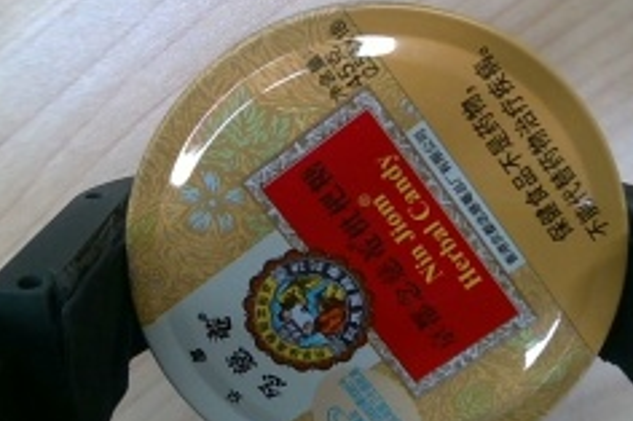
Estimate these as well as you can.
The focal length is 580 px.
Question: Before I do anything, I need to know how wide the round tin is. Measure in cm. No need to be exact. Answer in JSON.
Answer: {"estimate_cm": 6}

